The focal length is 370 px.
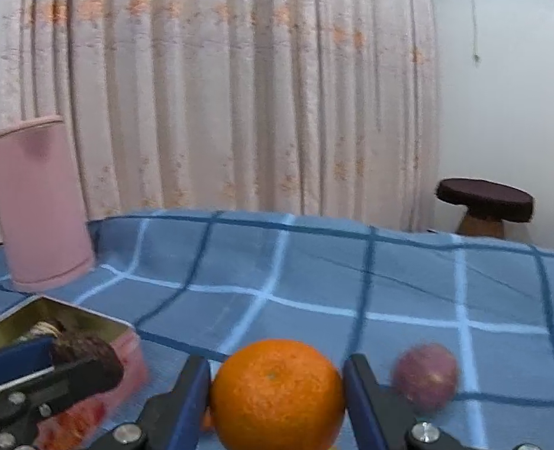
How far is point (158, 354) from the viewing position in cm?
29.4

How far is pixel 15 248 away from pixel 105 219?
163 millimetres

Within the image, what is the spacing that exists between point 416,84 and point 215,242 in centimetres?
213.5

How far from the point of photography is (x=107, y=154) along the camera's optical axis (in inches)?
41.04

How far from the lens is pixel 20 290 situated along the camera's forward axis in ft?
1.354

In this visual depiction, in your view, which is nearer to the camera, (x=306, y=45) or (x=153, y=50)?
(x=153, y=50)

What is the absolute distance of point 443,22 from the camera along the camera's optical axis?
210.8cm

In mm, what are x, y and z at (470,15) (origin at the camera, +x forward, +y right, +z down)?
(1956, 1326, -1513)

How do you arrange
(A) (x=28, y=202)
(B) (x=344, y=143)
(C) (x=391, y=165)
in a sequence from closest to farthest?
(A) (x=28, y=202) → (B) (x=344, y=143) → (C) (x=391, y=165)

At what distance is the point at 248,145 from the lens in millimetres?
1425

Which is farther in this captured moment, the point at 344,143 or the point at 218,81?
the point at 344,143

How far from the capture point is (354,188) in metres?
1.906

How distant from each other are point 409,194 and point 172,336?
220.4cm

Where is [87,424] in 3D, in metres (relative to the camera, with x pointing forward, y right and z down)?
(0.197, -0.132, 0.133)

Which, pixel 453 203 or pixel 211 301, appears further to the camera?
pixel 453 203

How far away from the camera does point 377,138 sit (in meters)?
2.010

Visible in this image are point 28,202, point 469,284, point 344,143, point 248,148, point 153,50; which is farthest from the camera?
point 344,143

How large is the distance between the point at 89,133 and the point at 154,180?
274 millimetres

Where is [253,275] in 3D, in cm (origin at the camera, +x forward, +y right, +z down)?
(41.7, -2.8, 5.8)

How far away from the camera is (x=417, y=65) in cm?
207.5

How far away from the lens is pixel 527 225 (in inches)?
80.74

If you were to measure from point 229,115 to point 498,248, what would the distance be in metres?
1.128

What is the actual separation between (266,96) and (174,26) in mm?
490
